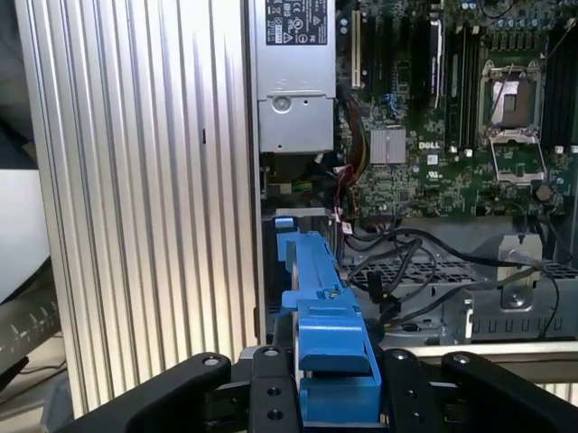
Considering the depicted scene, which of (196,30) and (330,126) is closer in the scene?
(330,126)

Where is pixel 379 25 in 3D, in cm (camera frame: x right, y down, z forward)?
(11.2, -24.0, 43.5)

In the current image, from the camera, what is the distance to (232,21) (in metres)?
0.466

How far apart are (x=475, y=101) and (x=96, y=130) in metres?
0.505

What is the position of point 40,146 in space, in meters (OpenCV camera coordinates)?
(-0.350, -0.106, 0.499)

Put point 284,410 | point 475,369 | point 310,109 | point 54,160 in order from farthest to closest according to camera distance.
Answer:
point 54,160
point 310,109
point 475,369
point 284,410

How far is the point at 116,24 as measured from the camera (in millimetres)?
458

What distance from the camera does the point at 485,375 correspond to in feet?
0.326

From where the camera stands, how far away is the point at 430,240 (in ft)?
1.621

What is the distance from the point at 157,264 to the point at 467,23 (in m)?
0.514

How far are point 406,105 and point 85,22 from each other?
0.427m

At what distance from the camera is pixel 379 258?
0.498 metres

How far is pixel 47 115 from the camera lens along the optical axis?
0.490 m

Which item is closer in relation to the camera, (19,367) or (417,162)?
(417,162)

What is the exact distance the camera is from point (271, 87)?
303 mm

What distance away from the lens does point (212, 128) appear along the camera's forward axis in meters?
0.486

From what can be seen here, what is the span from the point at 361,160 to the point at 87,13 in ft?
1.308

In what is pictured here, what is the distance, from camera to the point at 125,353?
0.529m

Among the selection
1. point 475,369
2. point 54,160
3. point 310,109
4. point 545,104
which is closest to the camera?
point 475,369

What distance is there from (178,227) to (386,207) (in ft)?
0.947

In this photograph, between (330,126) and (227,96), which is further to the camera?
(227,96)

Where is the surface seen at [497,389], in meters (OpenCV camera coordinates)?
(0.055, 0.045, 0.094)

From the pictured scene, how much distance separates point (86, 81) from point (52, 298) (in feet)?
1.072
